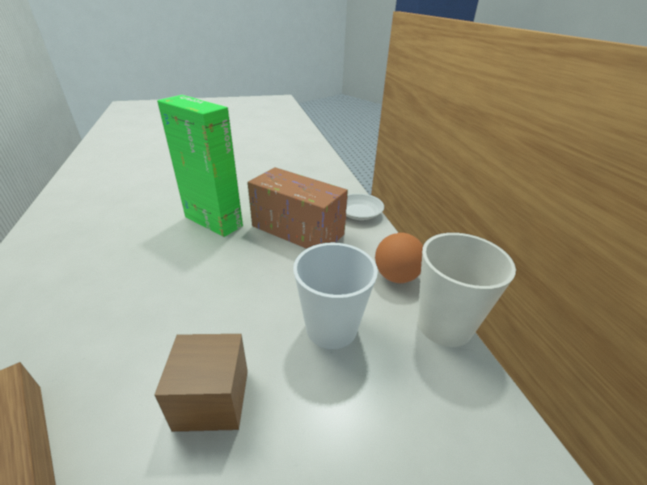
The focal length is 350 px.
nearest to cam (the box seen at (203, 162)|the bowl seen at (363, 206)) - the box
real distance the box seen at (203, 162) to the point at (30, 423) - 12.2 inches
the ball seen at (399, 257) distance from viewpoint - 15.7 inches
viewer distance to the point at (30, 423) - 10.0 inches
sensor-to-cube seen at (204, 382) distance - 10.3 inches
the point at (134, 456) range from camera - 10.6 inches
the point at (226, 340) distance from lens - 11.5 inches
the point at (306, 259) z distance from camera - 13.7 inches
